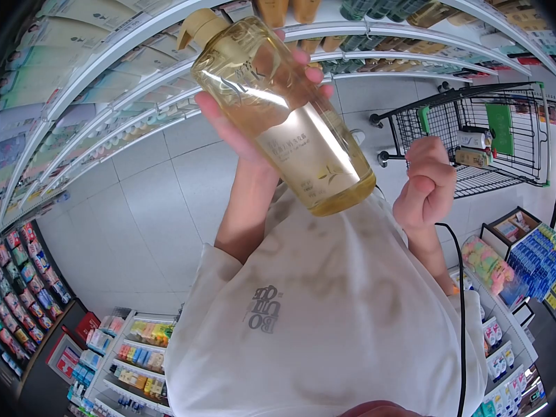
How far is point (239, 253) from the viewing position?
0.320 m

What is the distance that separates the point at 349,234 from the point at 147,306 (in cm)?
292.0

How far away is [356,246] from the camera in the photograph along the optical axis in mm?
248

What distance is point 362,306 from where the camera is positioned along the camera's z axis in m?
0.181

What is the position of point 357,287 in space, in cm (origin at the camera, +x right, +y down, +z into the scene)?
(8.2, 8.2, 19.9)

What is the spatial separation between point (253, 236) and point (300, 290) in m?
0.130

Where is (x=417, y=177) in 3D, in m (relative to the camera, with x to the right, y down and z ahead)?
(0.121, -0.027, 0.155)

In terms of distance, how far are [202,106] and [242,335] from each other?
8.67 inches

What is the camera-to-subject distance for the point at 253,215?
0.297 m

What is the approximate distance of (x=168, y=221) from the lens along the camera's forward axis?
5.202ft

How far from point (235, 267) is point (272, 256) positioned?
0.053m

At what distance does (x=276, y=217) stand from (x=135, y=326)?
3.104 metres

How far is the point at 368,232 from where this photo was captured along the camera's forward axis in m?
0.278

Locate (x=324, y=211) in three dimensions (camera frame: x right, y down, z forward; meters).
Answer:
(0.049, 0.003, 0.223)

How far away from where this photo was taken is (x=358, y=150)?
0.667 ft

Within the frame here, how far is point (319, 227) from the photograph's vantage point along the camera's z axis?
29.8cm

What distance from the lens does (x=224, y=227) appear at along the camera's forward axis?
1.028 feet
